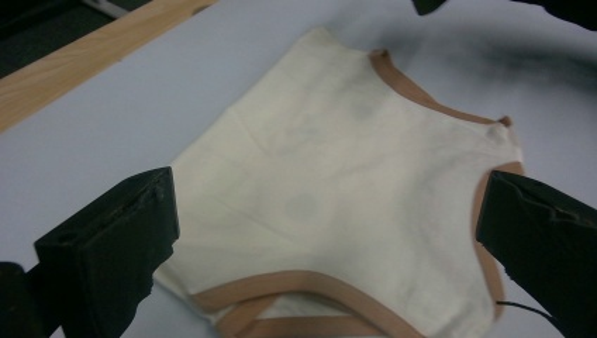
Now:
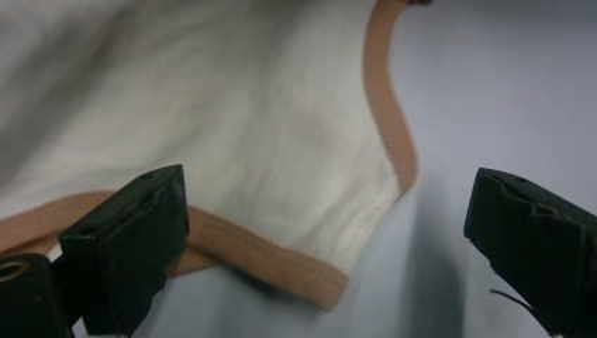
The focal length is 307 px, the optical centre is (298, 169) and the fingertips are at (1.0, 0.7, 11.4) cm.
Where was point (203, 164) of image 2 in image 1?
[372, 267]
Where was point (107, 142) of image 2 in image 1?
[307, 236]
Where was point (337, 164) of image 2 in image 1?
[458, 290]
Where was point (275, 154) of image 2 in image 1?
[419, 273]
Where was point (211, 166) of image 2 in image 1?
[378, 271]
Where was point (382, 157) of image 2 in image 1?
[485, 293]
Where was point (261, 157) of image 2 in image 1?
[410, 273]
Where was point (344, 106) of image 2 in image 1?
[462, 253]
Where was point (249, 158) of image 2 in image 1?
[403, 272]
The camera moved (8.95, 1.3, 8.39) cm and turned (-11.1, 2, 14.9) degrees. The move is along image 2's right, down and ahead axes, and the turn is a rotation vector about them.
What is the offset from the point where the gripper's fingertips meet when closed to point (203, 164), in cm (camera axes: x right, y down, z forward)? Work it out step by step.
Same point in image 1: (372, 267)
Lens distortion: small
Without the rotation = (372, 267) rotated by (11.1, -2, -14.9) degrees = (373, 185)
Shift in x = 373 − 203 = 170 px
Pixels from centre = 373 − 298 = 75 px
Depth = (focal length × move right − pixels from centre × move ahead) ÷ shift = (307 × 8.95 − 75 × 8.39) ÷ 170 = (2747.65 − 629.25) ÷ 170 = 2118.4 ÷ 170 = 12.5 cm
Right of the camera = (x − centre x) × depth ÷ focal length = (203 − 298) × 12.5 ÷ 307 = -3.9 cm
Down from the camera = (y − centre y) × depth ÷ focal length = (164 − 169) × 12.5 ÷ 307 = -0.2 cm
From the fingertips = (right, down, depth) − fingertips = (-3.9, -0.2, 12.5) − (1.0, 0.7, 11.4) = (-4.9, -0.9, 1.1) cm
Between the fingers? maybe
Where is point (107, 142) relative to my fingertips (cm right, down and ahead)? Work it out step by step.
Same point in image 1: (307, 236)
Lens distortion: small
Without the rotation = (307, 236) rotated by (11.1, -2, -14.9) degrees = (305, 173)
Shift in x = 305 − 107 = 198 px
Pixels from centre = 305 − 298 = 7 px
Depth = (focal length × move right − pixels from centre × move ahead) ÷ shift = (307 × 8.95 − 7 × 8.39) ÷ 198 = (2747.65 − 58.73) ÷ 198 = 2688.92 ÷ 198 = 13.6 cm
Right of the camera = (x − centre x) × depth ÷ focal length = (107 − 298) × 13.6 ÷ 307 = -8.5 cm
Down from the camera = (y − centre y) × depth ÷ focal length = (142 − 169) × 13.6 ÷ 307 = -1.2 cm
From the fingertips = (right, down, depth) − fingertips = (-8.5, -1.2, 13.6) − (1.0, 0.7, 11.4) = (-9.5, -1.9, 2.2) cm
Between the fingers? no
